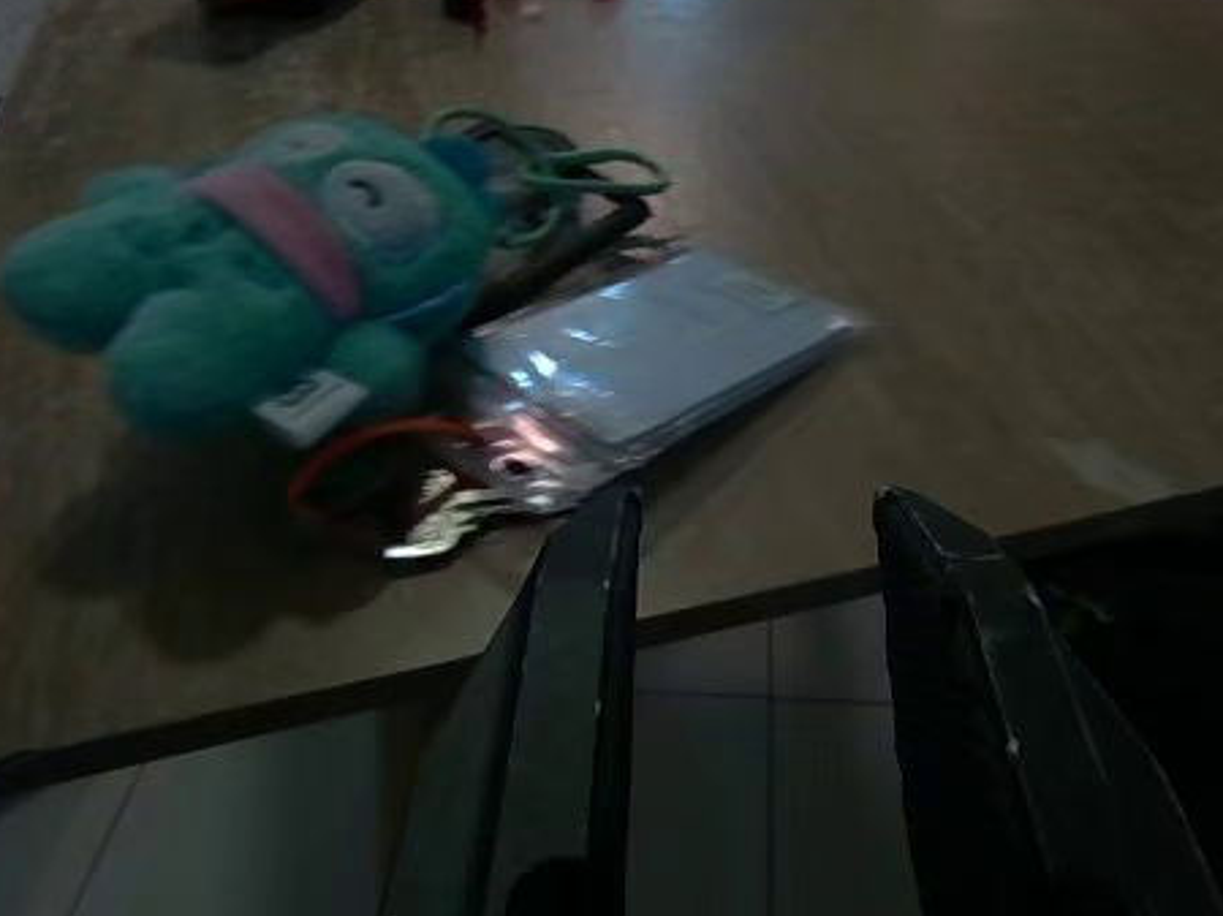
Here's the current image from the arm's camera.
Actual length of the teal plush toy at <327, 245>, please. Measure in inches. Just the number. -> 3.7
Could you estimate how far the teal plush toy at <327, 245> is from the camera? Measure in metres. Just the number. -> 0.220
